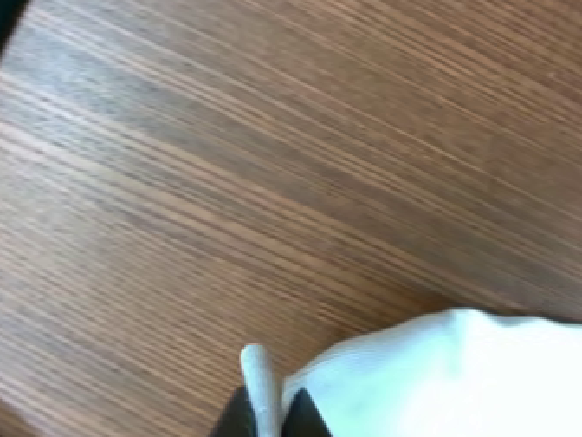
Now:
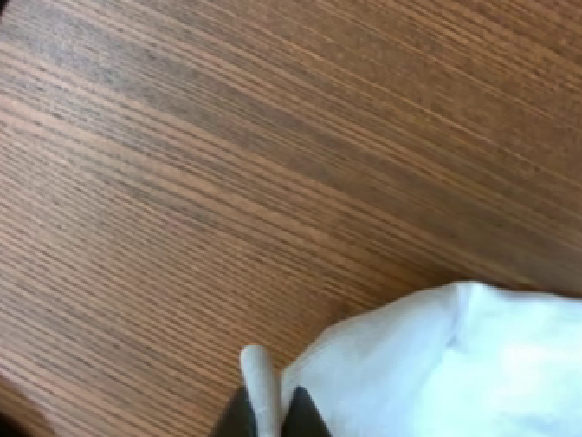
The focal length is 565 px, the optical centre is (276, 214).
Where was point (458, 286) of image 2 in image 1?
[455, 313]
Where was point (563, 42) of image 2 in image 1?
[550, 75]
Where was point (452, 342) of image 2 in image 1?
[449, 366]
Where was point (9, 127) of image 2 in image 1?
[12, 156]
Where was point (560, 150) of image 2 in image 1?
[548, 178]
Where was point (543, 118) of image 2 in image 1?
[531, 148]
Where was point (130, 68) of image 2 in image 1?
[131, 99]
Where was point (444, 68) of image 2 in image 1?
[435, 100]
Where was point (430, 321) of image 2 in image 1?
[428, 345]
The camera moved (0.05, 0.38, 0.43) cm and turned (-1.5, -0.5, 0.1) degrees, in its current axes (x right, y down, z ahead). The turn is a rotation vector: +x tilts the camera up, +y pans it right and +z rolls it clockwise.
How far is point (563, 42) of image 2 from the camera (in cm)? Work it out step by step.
Match in image 1: (550, 75)
Lens distortion: small
Corrected for the turn = (550, 75) rotated by (1.5, 0.5, -0.1) degrees = (558, 58)
Parallax in y = 58 - 42 = 16 px
Pixels from centre = 58 - 214 = -156 px
Depth = (focal length * move down - pixels from centre * move ahead) / parallax = (565 * 0.38 - (-156) * 0.43) / 16 = (214.7 - (-67.08)) / 16 = 281.78 / 16 = 17.6 cm
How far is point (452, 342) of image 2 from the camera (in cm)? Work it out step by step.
Match in image 1: (449, 366)
Lens distortion: small
Corrected for the turn = (449, 366) rotated by (1.5, 0.5, -0.1) degrees = (453, 350)
Parallax in y = 350 - 342 = 8 px, too small to triangulate
Estimated depth: about 17.5 cm
